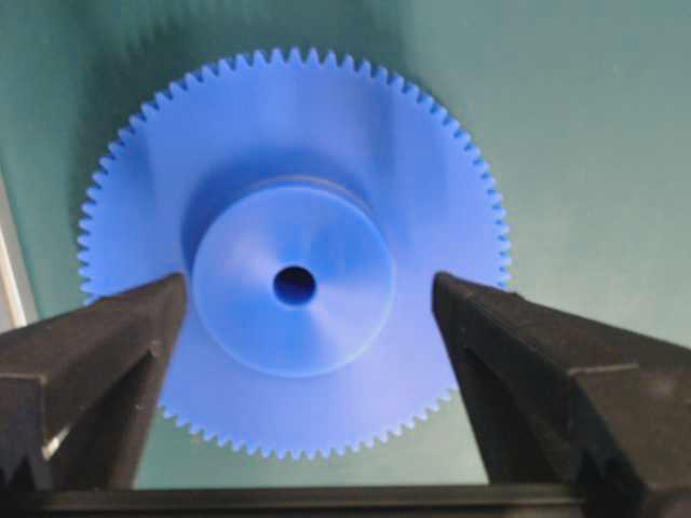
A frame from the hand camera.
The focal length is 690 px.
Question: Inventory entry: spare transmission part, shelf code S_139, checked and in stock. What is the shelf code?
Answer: S_139

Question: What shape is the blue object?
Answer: It is round, with small teeth around its edge and a raised round hub in the middle.

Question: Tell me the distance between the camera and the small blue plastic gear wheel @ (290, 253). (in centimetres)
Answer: approximately 19.2 centimetres

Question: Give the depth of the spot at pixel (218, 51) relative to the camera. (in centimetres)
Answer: approximately 20.1 centimetres

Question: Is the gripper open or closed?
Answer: It is open.

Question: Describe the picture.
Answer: A blue toothed gear with a raised hub and a central hole lies on a greenish surface, with dark gripper fingers on either side.

